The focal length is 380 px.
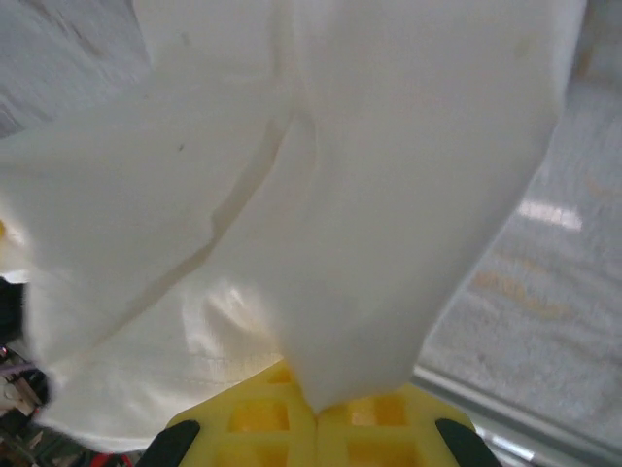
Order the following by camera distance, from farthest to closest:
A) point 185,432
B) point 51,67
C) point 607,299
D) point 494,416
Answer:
point 51,67, point 494,416, point 607,299, point 185,432

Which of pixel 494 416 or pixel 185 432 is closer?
pixel 185 432

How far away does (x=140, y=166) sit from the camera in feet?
0.597

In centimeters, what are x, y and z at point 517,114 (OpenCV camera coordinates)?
(8.3, -4.9, 15.3)

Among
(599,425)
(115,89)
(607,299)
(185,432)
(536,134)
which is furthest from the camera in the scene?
(115,89)

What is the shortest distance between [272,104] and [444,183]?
0.096 meters

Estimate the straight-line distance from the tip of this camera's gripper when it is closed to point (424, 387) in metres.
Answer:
0.207

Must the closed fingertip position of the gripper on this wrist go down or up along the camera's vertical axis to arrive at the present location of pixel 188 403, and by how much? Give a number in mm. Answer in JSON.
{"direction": "down", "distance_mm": 21}

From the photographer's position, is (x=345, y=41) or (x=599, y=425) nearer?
(x=345, y=41)

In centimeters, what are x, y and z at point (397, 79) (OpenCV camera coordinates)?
(3.7, -6.8, 16.6)

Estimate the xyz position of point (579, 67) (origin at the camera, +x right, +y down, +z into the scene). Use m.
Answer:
(0.098, -0.061, 0.137)

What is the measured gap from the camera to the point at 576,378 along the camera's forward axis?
0.206 metres

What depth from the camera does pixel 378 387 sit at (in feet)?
0.240

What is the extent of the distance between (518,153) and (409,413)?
0.133 m

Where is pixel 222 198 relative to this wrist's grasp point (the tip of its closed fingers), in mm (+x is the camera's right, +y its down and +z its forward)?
(-44, -52, 89)

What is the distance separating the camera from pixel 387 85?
0.555 ft

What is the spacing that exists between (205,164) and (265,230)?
2.09 inches

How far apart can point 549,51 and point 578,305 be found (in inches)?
4.70

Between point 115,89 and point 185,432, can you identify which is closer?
point 185,432

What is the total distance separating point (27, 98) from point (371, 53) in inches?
12.75

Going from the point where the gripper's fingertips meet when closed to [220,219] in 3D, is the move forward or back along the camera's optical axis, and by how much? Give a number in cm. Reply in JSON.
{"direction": "forward", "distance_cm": 8.4}

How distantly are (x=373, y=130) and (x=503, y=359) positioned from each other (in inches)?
6.16

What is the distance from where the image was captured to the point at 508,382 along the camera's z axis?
0.230m

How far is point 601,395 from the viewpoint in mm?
203

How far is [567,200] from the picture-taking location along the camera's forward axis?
6.38 inches

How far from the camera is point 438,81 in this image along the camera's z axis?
6.30 inches

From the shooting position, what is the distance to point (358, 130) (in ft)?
0.582
